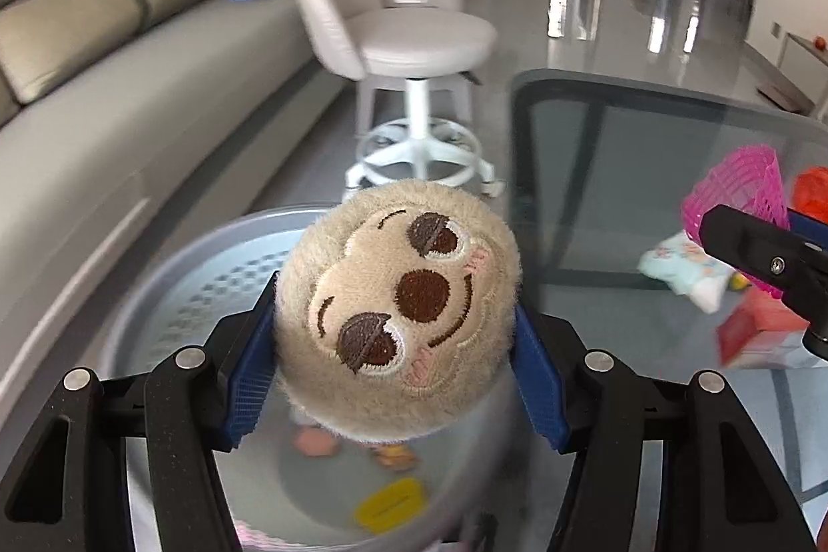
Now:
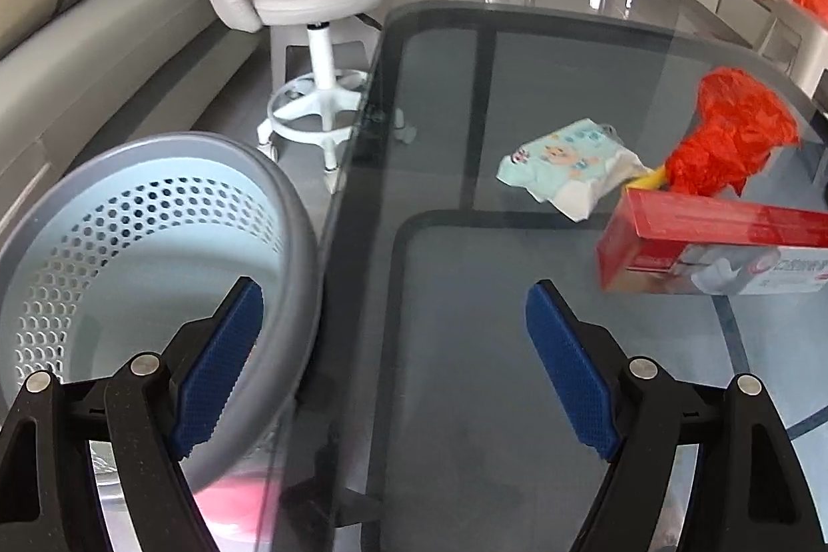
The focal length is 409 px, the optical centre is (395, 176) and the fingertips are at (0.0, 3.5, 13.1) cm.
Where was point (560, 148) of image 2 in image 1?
[693, 246]
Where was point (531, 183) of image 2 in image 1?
[672, 277]
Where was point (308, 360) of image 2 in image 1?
[511, 443]
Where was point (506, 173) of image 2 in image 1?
[649, 266]
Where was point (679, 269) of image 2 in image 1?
[779, 351]
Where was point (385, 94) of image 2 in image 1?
[520, 169]
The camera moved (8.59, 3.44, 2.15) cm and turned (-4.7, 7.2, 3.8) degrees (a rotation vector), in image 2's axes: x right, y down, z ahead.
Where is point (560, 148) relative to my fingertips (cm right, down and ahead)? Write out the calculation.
Match in image 1: (693, 246)
Lens distortion: too large to triangulate
Depth by eye: about 24.9 cm
Right of the camera: about 10.7 cm
Down from the camera: about -1.8 cm
From the fingertips = (right, down, depth) - fingertips = (10.7, -1.8, 24.9) - (0.0, 3.5, 13.1) = (10.7, -5.3, 11.8) cm
If I closed now, would that point be between the fingertips? no
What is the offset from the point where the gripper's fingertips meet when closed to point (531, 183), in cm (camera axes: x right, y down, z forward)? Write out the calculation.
Match in image 1: (672, 277)
Lens distortion: too large to triangulate
Depth by eye: about 23.9 cm
Right of the camera: about 8.3 cm
Down from the camera: about 0.4 cm
From the fingertips = (right, down, depth) - fingertips = (8.3, 0.4, 23.9) - (0.0, 3.5, 13.1) = (8.3, -3.1, 10.8) cm
If I closed now, would that point be between the fingertips? no
